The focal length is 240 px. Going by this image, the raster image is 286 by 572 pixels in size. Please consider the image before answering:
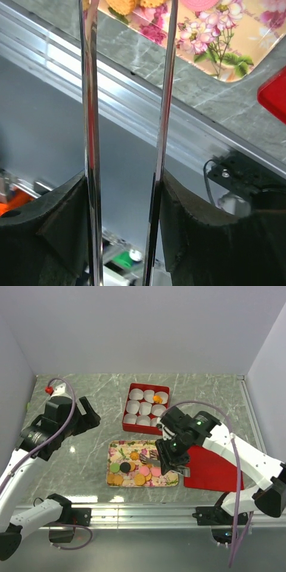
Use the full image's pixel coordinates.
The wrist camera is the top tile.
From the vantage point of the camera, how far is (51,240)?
0.232ft

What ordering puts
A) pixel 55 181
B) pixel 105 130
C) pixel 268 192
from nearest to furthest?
1. pixel 268 192
2. pixel 105 130
3. pixel 55 181

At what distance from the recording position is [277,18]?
0.215 meters

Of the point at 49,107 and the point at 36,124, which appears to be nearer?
the point at 49,107

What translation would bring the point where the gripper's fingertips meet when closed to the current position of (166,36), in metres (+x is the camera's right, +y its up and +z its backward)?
(0.037, 0.134, -0.107)

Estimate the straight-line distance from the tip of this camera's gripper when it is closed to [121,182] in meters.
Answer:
0.347

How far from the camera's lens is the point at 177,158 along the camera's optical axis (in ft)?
1.261

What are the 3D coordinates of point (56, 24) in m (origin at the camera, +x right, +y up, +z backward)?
(-0.113, 0.156, -0.300)

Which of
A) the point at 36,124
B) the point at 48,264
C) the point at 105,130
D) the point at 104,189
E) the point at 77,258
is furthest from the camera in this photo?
the point at 104,189

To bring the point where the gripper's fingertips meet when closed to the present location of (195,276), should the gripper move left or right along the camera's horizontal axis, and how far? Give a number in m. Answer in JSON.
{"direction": "right", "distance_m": 0.026}

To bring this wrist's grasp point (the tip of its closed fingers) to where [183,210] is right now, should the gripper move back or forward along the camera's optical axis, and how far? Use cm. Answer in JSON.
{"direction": "back", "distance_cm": 7.0}

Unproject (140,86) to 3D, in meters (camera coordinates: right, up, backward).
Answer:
(-0.004, 0.077, -0.319)

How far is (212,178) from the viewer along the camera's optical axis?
1.246 feet

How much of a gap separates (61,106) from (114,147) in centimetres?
11.6

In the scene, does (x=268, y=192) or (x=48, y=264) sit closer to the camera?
(x=48, y=264)

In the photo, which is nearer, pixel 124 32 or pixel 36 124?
pixel 124 32

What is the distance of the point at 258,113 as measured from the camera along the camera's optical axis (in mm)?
286

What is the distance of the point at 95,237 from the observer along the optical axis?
12.9 centimetres

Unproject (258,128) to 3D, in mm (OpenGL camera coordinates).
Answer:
(146, 18, -299)

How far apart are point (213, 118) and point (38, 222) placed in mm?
283

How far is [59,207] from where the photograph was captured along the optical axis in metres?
0.082

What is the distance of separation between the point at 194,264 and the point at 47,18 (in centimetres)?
33.7

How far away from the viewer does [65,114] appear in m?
0.408

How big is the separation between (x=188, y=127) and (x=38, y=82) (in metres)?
0.254

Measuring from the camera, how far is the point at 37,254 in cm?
6.1

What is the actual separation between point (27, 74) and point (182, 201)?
0.377m

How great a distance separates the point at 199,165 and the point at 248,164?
0.241ft
